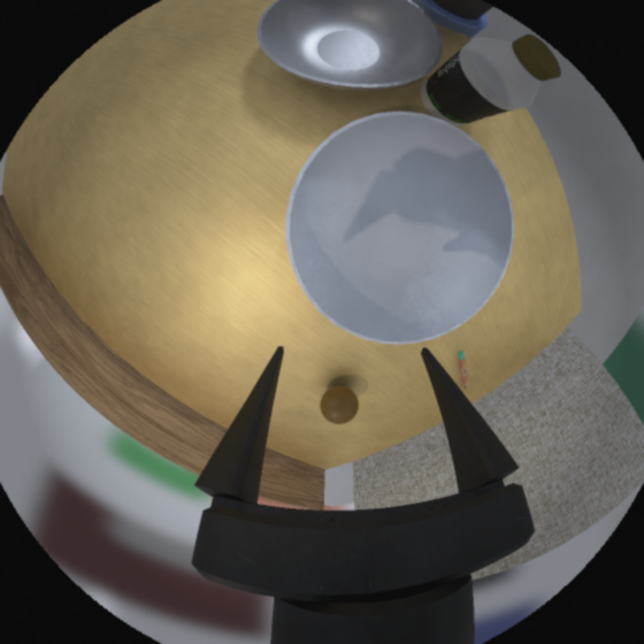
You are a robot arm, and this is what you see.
Q1. The gripper tips — how far from the ball at pixel [339, 405]? Reply in plain English.
A1. The gap between the jaw tips and the ball at pixel [339, 405] is about 17.0 centimetres.

Q2. How far to go forward till I'm level with the bowl at pixel [399, 228]? Reply in plain English.
A2. The forward distance from the fingertips along the gripper's axis to the bowl at pixel [399, 228] is 10.9 centimetres.

Q3. How far should you strafe to line up with the bowl at pixel [399, 228]? Reply in plain English.
A3. Lining my fingers up with the bowl at pixel [399, 228] takes a sideways move of 5.1 centimetres to the right.

Q4. How far in front of the end effector tip, along its axis, is the pencil at pixel [462, 367]? Reply in plain English.
A4. The axial distance from the jaws to the pencil at pixel [462, 367] is 10.4 centimetres.

Q5. Tell me the distance between the camera and pixel [315, 426]. Reply in plain English.
A5. Pixel [315, 426] has a depth from the camera of 39.6 centimetres.

Q6. distance gripper fingertips→pixel [258, 273]? Reply in plain English.
A6. Straight-line range from the fingertips to pixel [258, 273]: 14.8 centimetres.

Q7. Pixel [155, 411] closer than 100 centimetres to the fingertips?
A7. Yes

